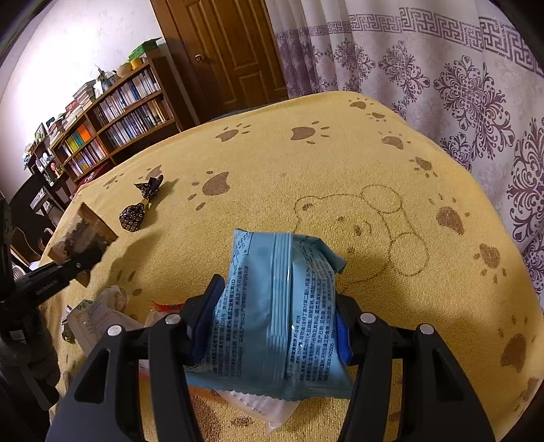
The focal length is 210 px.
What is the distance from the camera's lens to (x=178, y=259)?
182 millimetres

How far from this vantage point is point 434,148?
193mm

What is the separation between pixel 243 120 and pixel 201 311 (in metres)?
0.365

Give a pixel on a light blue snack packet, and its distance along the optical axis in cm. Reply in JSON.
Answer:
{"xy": [275, 306], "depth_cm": 8.7}

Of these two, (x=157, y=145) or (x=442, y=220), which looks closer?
(x=442, y=220)

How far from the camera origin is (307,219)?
17.6 cm

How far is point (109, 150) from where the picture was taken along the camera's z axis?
1.394 meters

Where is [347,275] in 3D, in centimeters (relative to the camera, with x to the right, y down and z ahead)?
(5.3, 3.6, 13.6)

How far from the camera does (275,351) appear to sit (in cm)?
7.6

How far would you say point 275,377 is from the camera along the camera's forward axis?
0.228ft

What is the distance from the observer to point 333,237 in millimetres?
158

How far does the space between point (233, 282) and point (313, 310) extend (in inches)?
1.58

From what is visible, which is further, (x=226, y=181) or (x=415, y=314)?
(x=226, y=181)

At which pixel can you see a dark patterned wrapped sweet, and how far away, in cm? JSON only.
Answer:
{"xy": [141, 206], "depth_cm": 23.6}

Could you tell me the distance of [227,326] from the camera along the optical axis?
3.25 inches

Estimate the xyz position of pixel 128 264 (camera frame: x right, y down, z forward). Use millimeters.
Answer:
(-162, 46, 195)

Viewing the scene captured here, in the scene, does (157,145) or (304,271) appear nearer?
(304,271)

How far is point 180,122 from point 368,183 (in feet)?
5.144

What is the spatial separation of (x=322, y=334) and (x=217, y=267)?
0.110 metres

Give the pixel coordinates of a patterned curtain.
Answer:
(442,78)
